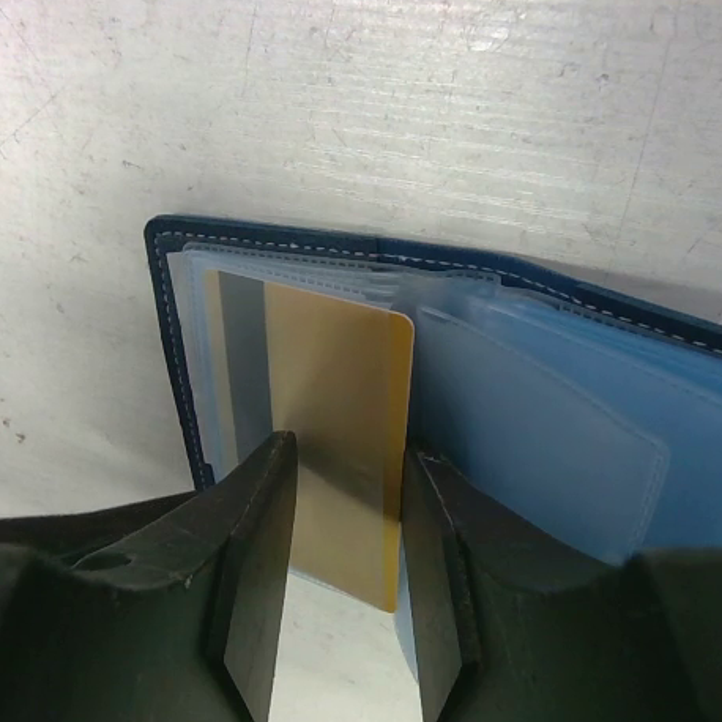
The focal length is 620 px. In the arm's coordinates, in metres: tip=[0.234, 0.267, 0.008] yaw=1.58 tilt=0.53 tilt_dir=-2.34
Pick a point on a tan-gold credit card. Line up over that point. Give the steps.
Tan-gold credit card: at (328, 355)
Spot straight below the gripper: (347, 446)
Offset right in the picture ≈ -0.002 m
Offset up in the picture ≈ 0.026 m
Picture right, in the arm's axes = (cos(yaw), sin(yaw)) = (cos(1.58), sin(1.58)) = (-0.009, 1.000)
Picture up, in the arm's axes = (-sin(yaw), cos(yaw)) = (-1.000, -0.009)
Move = offset right × picture right + offset up × picture up = -0.002 × (-0.009, 1.000) + 0.026 × (-1.000, -0.009) = (-0.026, -0.002) m
Target = tip + move = (0.234, 0.267) + (-0.026, -0.002) = (0.208, 0.265) m
Distance to move = √((-0.026)² + (-0.002)²) = 0.026 m
Lined up to begin with (within 0.02 m)? 0.026 ≥ 0.02, so no
